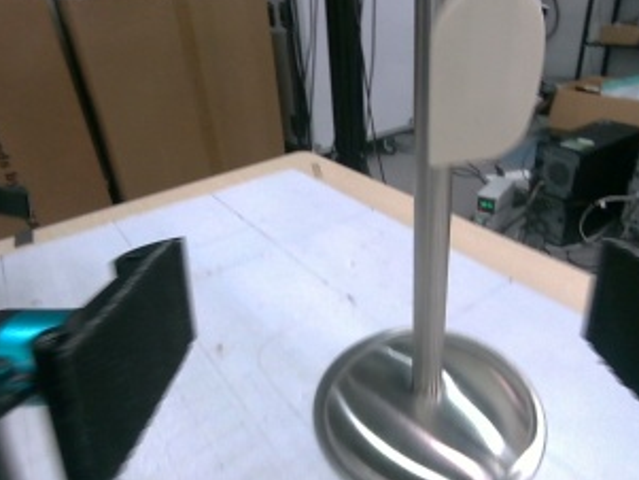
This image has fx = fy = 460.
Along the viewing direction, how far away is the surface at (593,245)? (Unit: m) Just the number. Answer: 1.556
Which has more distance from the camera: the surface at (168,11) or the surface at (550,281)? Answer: surface at (168,11)
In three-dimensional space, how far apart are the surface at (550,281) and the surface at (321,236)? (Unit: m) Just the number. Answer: 0.234
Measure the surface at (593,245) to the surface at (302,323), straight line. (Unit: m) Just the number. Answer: 1.518
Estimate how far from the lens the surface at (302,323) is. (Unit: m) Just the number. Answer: 0.386
